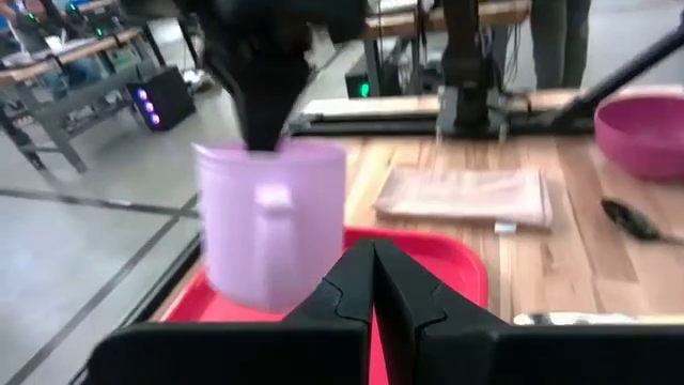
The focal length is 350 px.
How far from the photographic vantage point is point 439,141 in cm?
66.4

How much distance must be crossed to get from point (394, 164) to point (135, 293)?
1.758 metres

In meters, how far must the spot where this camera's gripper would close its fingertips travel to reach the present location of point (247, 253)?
0.109

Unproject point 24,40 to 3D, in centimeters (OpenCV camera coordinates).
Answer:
(-270.8, -131.5, 290.7)

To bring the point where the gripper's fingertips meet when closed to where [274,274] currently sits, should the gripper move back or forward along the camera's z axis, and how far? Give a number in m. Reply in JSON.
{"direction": "forward", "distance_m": 0.085}

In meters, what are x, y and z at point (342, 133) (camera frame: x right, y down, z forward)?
(-0.004, -0.136, 0.756)

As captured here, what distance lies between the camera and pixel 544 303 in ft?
1.197

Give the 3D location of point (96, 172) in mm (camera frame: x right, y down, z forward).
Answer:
(-2248, -209, 3115)

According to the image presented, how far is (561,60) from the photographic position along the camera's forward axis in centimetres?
182.8

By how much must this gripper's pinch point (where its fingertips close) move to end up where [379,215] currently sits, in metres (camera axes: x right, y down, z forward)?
(0.043, 0.011, 0.411)

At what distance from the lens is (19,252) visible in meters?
2.326

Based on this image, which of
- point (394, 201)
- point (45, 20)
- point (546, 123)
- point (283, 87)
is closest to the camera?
point (283, 87)

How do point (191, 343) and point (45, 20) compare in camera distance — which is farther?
point (45, 20)

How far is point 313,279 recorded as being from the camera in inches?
8.07

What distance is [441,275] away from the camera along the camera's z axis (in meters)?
0.415

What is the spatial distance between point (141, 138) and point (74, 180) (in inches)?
29.34

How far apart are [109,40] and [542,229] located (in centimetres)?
418.5

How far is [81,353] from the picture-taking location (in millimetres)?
1561

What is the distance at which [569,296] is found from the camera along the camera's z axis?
36.5 centimetres

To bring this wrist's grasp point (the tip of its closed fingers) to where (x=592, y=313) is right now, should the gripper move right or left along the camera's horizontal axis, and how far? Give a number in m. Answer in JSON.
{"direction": "right", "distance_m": 0.240}

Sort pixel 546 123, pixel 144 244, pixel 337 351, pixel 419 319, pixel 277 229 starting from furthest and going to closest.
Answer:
pixel 144 244 > pixel 546 123 > pixel 277 229 > pixel 419 319 > pixel 337 351

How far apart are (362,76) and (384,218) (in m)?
1.749

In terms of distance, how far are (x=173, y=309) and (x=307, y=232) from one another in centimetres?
32.3

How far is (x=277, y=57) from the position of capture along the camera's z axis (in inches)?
8.26

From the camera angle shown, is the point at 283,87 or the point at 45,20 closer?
the point at 283,87

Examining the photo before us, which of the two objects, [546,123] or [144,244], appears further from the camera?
[144,244]

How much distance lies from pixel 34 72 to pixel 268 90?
3.582 meters
